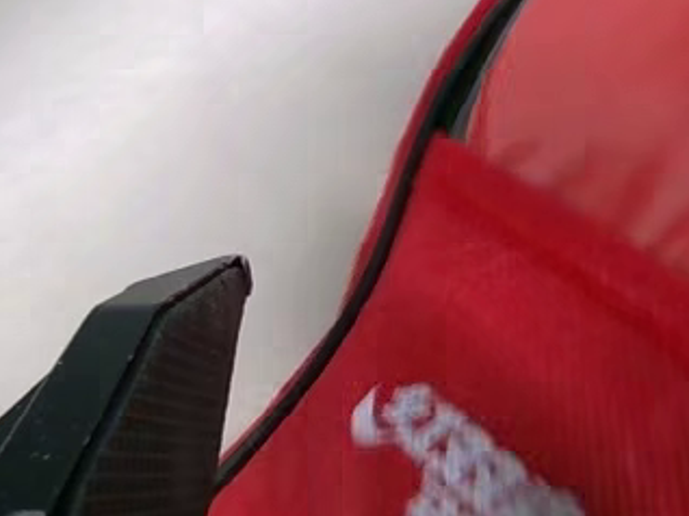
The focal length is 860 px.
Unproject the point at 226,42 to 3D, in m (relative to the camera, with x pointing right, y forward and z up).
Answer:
(-0.029, 0.218, 0.055)

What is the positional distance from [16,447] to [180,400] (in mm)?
18

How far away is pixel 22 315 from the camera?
0.653 feet

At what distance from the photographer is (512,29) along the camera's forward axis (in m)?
0.15

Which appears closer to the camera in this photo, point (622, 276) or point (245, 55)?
point (622, 276)

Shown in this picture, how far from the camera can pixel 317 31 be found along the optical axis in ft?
0.68

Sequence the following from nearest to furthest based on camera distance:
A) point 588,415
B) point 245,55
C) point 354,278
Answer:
point 588,415 → point 354,278 → point 245,55

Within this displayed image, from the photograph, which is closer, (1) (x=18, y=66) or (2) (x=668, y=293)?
(2) (x=668, y=293)

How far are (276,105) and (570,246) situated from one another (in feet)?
0.32

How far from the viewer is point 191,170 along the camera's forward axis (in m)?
0.20

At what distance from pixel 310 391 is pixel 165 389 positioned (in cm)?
5.9

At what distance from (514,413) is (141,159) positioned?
0.413ft

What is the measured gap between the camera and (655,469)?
104 mm

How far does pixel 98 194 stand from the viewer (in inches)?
8.22

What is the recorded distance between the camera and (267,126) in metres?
0.20

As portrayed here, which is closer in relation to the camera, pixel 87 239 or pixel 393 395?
pixel 393 395

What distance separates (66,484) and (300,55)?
0.16 meters

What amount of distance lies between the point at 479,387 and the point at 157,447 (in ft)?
0.18

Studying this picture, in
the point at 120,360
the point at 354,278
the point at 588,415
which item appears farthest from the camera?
the point at 354,278

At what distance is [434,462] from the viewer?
11.7 cm

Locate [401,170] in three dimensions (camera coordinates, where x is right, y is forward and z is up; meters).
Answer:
(0.011, 0.154, 0.016)

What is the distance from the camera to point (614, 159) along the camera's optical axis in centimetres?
13.2

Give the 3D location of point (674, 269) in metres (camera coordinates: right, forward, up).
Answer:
(0.047, 0.118, -0.002)
